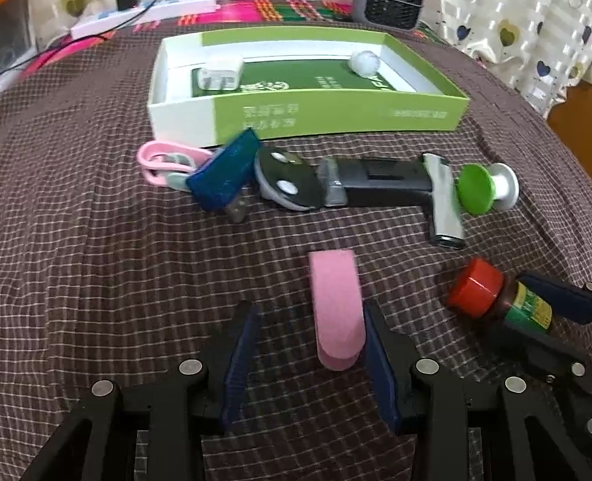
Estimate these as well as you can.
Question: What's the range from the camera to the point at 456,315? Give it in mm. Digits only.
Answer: 135

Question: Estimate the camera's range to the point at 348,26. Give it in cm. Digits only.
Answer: 37

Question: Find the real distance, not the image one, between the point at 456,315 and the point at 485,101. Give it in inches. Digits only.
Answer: 12

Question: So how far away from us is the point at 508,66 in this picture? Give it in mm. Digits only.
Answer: 568

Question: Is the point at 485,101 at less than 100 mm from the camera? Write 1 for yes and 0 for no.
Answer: 0

